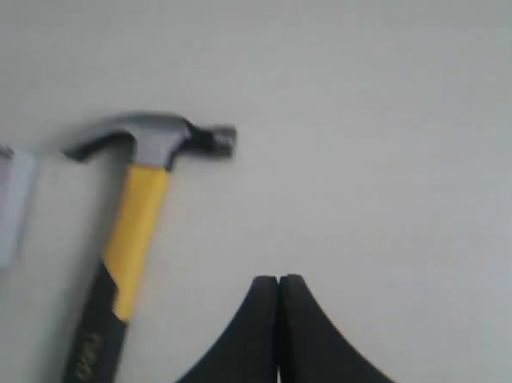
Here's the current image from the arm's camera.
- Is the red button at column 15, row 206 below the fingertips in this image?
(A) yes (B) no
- B
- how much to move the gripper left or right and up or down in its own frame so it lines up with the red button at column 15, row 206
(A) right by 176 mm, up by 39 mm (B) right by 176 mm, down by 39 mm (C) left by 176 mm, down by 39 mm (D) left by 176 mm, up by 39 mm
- C
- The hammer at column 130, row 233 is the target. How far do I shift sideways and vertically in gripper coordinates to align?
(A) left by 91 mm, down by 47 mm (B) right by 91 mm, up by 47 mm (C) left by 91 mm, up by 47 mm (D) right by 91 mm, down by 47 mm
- A
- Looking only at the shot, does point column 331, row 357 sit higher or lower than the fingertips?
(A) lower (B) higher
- A
